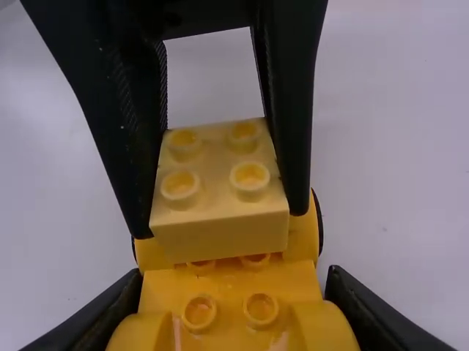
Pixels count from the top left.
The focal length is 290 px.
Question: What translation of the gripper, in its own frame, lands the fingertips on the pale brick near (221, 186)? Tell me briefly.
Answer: You'd move 4 mm to the left, 38 mm up and 4 mm back.

